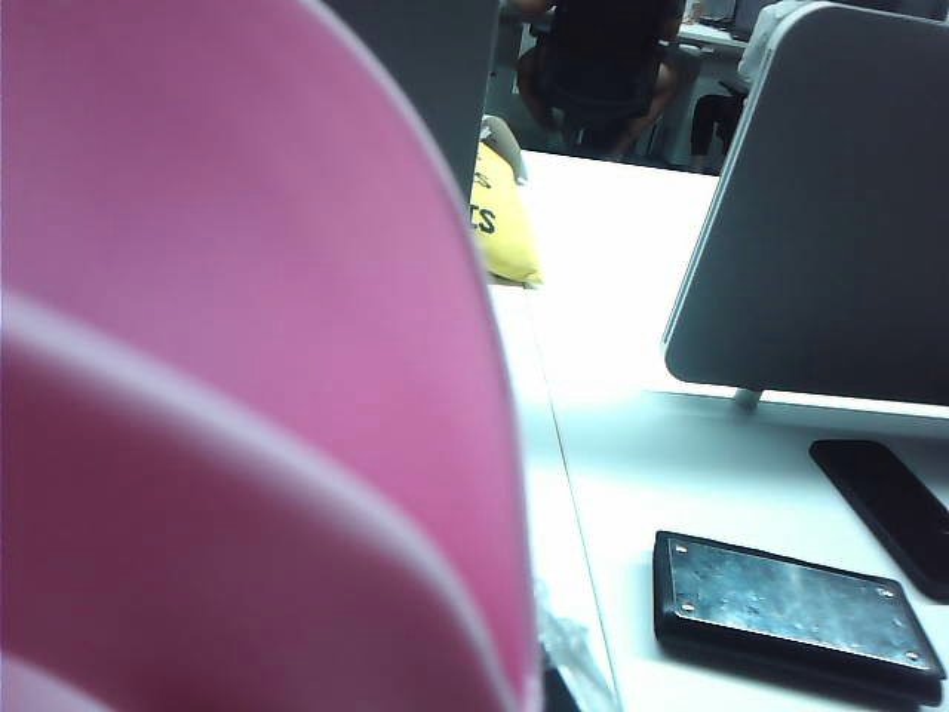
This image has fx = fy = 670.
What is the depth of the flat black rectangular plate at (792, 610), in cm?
43.2
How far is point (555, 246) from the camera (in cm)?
89.8
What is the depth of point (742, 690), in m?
0.402
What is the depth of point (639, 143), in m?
3.314
